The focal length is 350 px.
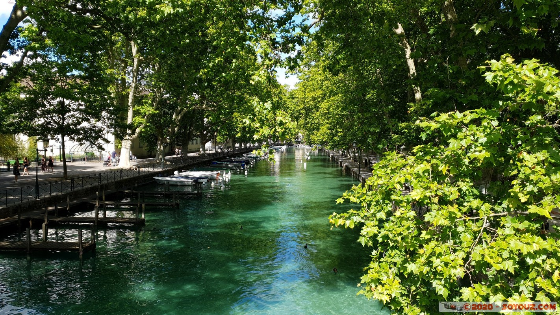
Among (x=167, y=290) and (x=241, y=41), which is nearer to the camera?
(x=241, y=41)

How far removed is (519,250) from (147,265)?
42.8 feet

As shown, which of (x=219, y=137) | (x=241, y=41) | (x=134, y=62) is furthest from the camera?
(x=219, y=137)

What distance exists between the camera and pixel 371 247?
16625 millimetres

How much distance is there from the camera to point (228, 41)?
10094 millimetres

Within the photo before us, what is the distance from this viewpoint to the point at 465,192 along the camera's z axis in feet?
19.3

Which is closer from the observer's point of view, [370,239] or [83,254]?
[370,239]

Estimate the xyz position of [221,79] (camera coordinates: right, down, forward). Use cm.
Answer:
(-214, -286, 1270)

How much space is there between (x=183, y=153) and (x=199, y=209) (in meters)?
30.0

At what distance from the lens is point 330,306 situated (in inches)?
430

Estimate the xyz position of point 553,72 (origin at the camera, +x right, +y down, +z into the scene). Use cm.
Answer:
(318, -99, 404)

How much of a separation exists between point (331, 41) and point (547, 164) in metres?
20.3

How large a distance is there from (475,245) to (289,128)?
403cm

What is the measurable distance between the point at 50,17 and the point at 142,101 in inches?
938

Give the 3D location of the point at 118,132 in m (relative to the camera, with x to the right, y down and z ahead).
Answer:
(-14.51, -2.29, 31.19)

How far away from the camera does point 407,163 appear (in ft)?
19.3

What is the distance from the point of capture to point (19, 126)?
24703 millimetres

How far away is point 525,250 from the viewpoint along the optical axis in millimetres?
3936

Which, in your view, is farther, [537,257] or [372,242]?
[372,242]

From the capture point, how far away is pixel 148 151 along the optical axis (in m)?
56.5

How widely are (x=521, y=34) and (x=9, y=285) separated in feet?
55.4

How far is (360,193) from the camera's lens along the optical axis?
21.4 feet

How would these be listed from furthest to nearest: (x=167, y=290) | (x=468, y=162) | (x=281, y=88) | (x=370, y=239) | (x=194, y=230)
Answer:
(x=194, y=230) → (x=281, y=88) → (x=167, y=290) → (x=370, y=239) → (x=468, y=162)
